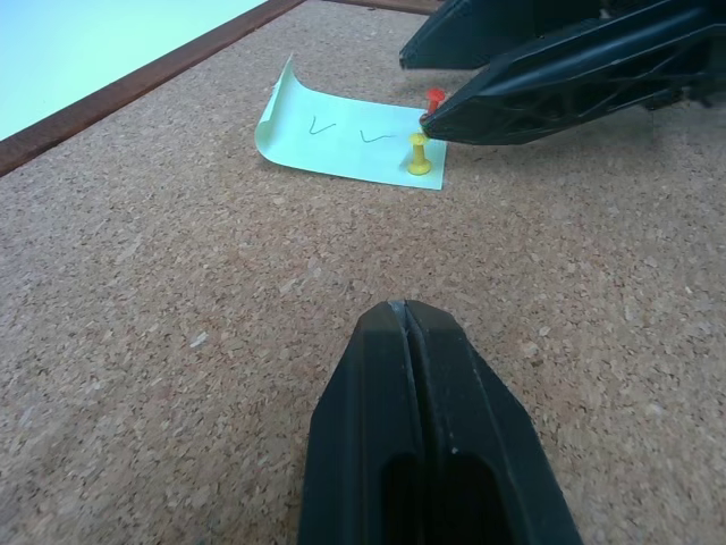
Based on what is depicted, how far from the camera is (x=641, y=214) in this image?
0.134 meters

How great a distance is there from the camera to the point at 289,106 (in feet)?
0.573

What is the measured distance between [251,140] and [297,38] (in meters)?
0.099

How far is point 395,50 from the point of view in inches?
8.55

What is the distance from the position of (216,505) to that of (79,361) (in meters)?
0.050

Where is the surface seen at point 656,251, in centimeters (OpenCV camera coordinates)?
(8.2, -0.8, 12.3)

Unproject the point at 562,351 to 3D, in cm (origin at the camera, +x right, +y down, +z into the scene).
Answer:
(4.6, 1.7, 10.3)

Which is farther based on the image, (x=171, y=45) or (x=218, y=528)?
(x=171, y=45)

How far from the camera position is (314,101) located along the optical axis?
0.596ft

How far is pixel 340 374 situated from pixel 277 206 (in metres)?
0.074

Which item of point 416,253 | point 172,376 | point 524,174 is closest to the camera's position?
point 172,376

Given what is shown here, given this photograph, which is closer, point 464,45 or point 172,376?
point 172,376

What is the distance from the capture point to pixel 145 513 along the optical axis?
3.20 inches

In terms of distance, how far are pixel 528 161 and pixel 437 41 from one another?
0.059m

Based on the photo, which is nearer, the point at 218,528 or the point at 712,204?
the point at 218,528

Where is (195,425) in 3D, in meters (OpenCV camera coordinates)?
(-0.035, 0.030, 0.093)

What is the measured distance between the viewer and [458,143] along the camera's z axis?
16.1 cm

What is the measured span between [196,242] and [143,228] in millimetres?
19

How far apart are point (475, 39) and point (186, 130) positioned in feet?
0.376

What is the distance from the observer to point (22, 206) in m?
0.143

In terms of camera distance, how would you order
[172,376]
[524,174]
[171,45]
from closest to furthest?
1. [172,376]
2. [524,174]
3. [171,45]

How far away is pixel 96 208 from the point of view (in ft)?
0.463

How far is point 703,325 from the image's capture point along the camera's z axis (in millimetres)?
106
